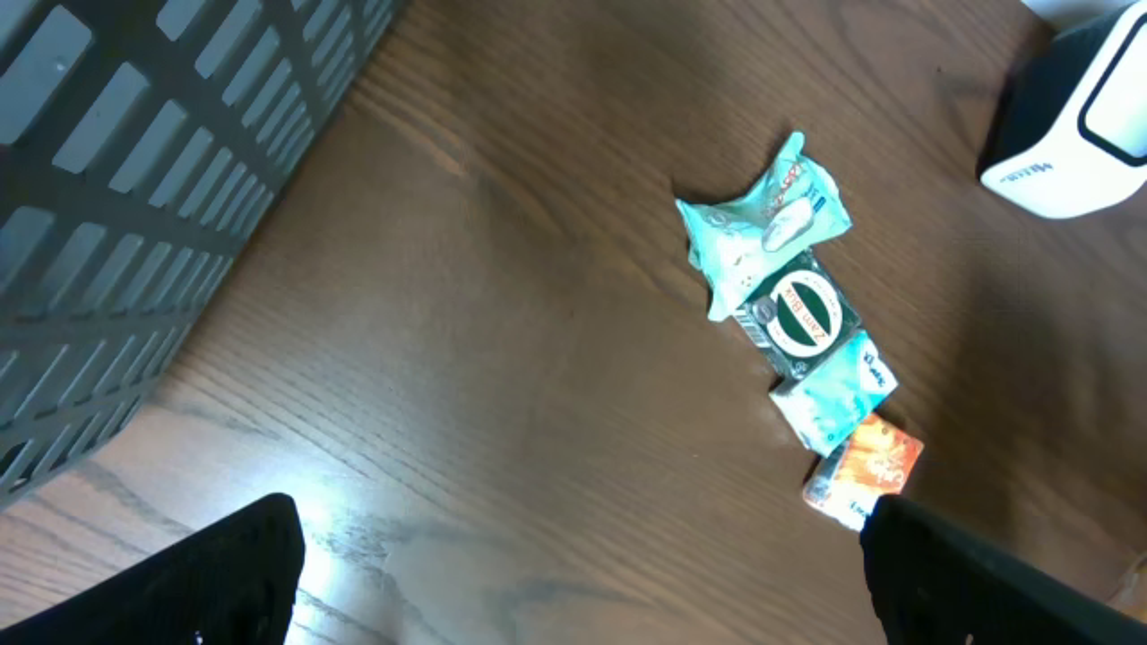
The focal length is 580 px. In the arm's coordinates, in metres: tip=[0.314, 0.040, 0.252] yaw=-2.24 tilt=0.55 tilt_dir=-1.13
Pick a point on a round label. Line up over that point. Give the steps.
Round label: pixel (807, 323)
Where the gripper would land: (459, 392)
Offset right in the picture ≈ 0.217 m
Offset up in the picture ≈ 0.044 m
Picture right, in the arm's axes = (cos(yaw), sin(yaw)) = (cos(-2.24), sin(-2.24)) = (-0.620, -0.784)
Picture up, in the arm's axes = (-sin(yaw), cos(yaw)) = (0.784, -0.620)
Move = offset right · picture right + offset up · picture up = 0.217 · (-0.620, -0.784) + 0.044 · (0.784, -0.620) = (-0.100, -0.197) m
Target = tip + move = (0.314, 0.040) + (-0.100, -0.197) = (0.214, -0.157) m
Length of the move = √((-0.100)² + (-0.197)²) = 0.221 m
Lined up before moving (within 0.02 m)? 0.221 ≥ 0.02, so no
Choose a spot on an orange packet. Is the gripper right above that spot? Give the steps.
Orange packet: pixel (866, 468)
Where the gripper would land: (459, 392)
Offset right in the picture ≈ 0.262 m
Offset up in the picture ≈ -0.050 m
Picture right, in the arm's axes = (cos(yaw), sin(yaw)) = (cos(-2.24), sin(-2.24)) = (-0.620, -0.784)
Picture up, in the arm's axes = (-sin(yaw), cos(yaw)) = (0.784, -0.620)
Move = offset right · picture right + offset up · picture up = 0.262 · (-0.620, -0.784) + (-0.050) · (0.784, -0.620) = (-0.202, -0.174) m
Target = tip + move = (0.314, 0.040) + (-0.202, -0.174) = (0.112, -0.134) m
Length of the move = √((-0.202)² + (-0.174)²) = 0.267 m
Lined up (within 0.02 m)? 0.267 ≥ 0.02, so no
